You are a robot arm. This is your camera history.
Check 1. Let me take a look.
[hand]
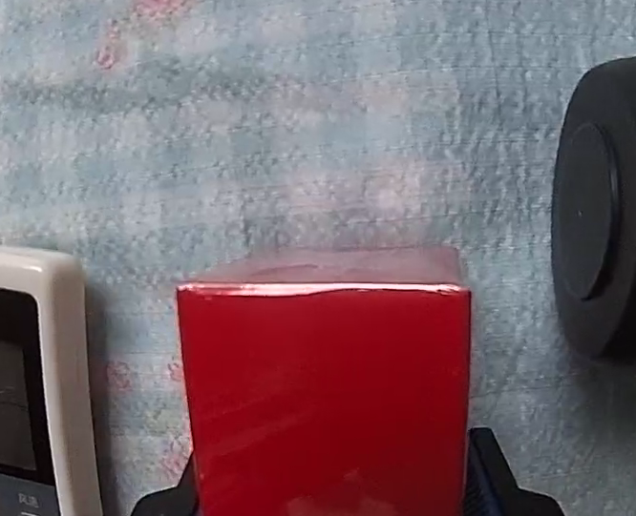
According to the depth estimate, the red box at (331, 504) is 79 mm from the camera.
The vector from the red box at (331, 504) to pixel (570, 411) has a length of 60 mm.
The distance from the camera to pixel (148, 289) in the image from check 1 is 119 mm.
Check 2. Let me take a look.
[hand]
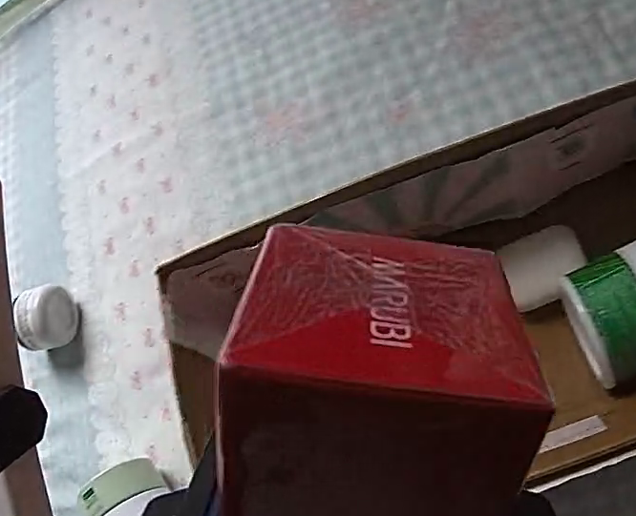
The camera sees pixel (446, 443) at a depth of 72 mm.
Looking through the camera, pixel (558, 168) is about 319 mm away.
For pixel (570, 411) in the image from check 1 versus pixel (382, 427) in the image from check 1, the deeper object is pixel (570, 411) in the image from check 1.
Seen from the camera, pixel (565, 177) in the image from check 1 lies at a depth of 96 mm.
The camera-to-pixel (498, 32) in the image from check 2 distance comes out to 408 mm.
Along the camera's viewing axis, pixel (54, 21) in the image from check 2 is 614 mm out.
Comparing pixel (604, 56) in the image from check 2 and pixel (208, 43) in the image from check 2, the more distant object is pixel (208, 43) in the image from check 2.
